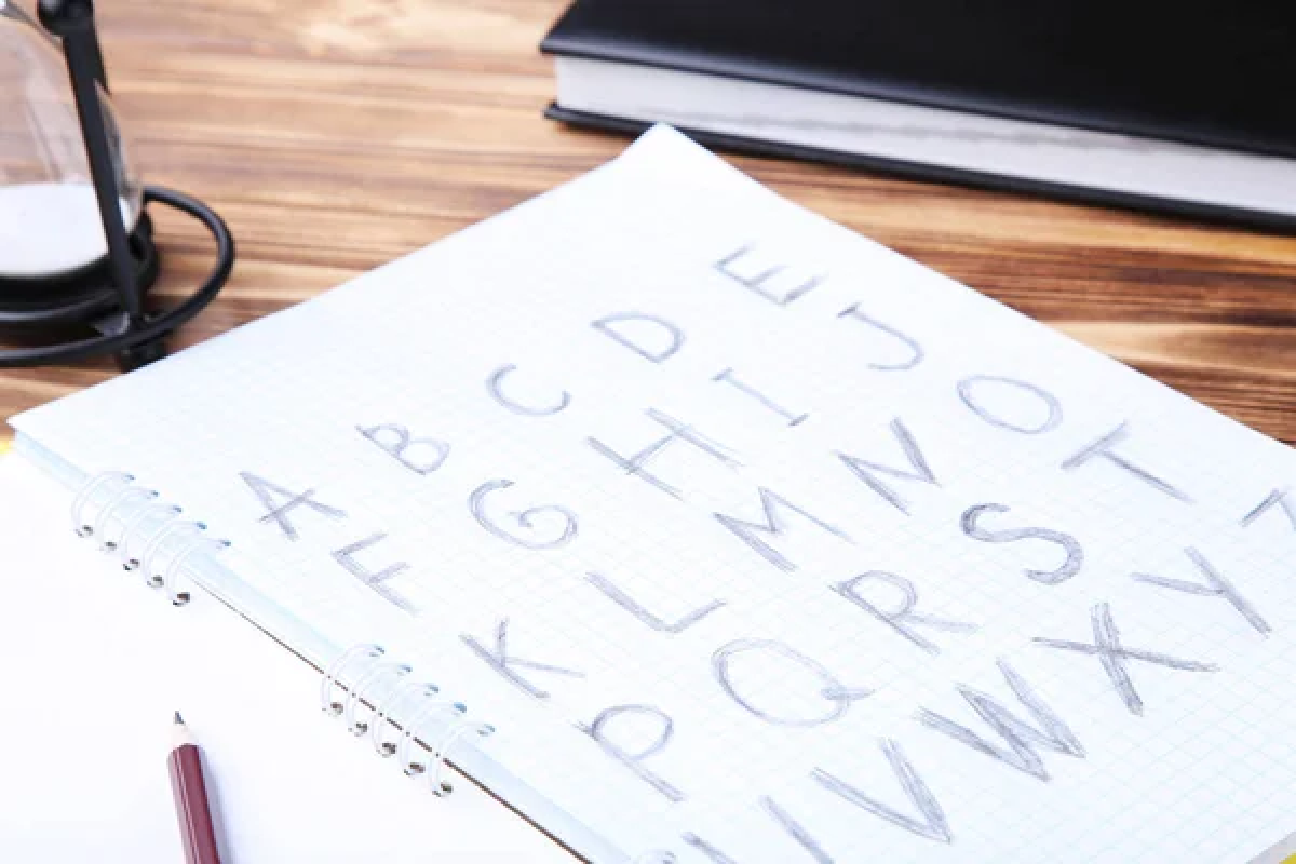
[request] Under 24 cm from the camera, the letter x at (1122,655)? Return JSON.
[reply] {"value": false}
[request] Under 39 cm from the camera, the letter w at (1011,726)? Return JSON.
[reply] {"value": false}
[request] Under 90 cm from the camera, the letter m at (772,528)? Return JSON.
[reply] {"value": true}
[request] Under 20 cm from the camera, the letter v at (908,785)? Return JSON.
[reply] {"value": false}
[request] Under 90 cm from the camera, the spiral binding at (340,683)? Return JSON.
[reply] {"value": true}
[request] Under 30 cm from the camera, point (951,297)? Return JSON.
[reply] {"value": false}
